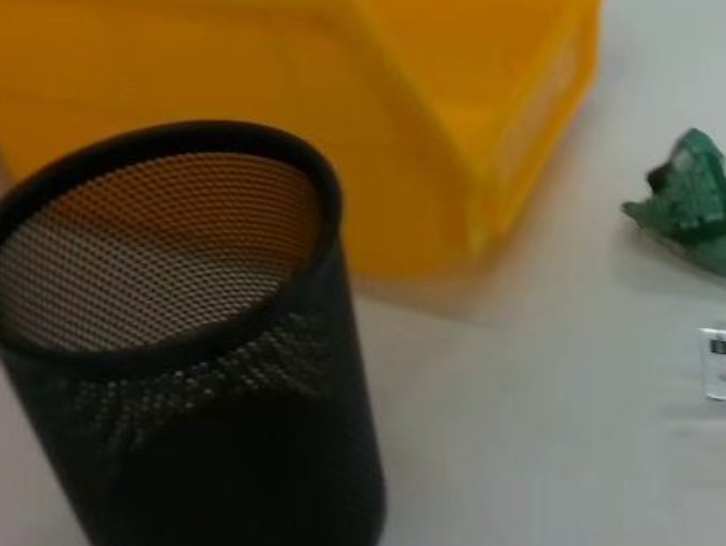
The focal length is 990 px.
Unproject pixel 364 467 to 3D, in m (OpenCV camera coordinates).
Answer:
(0.000, 0.049, 0.250)

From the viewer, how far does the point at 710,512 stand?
261 mm

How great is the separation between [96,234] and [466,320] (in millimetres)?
133

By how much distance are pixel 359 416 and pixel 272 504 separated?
3.1 cm

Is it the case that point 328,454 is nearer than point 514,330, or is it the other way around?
point 328,454

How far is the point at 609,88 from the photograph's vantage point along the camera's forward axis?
0.430 metres

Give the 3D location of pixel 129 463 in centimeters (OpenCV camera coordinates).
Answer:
(-4.9, 4.0, 20.8)

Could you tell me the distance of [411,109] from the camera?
0.911 feet

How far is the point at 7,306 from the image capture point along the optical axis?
0.714 feet

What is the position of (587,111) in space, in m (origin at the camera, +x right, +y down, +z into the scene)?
(0.095, -0.069, 0.418)

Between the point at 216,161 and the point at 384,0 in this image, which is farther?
the point at 384,0

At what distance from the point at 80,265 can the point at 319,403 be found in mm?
70

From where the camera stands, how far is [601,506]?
0.874ft

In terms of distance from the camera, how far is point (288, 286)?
19.3 cm

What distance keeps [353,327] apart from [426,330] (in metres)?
0.100

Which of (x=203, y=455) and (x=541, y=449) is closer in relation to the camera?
(x=203, y=455)

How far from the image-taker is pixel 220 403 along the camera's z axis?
0.652 feet

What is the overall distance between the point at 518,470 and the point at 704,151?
0.411ft

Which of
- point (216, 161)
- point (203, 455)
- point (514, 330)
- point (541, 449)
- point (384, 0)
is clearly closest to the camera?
point (203, 455)

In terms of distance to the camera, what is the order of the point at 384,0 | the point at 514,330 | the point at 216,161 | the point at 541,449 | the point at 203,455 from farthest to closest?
the point at 384,0, the point at 514,330, the point at 541,449, the point at 216,161, the point at 203,455

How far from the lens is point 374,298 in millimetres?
344

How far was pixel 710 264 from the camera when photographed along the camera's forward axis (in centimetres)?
32.4

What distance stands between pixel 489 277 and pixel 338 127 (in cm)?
8.3
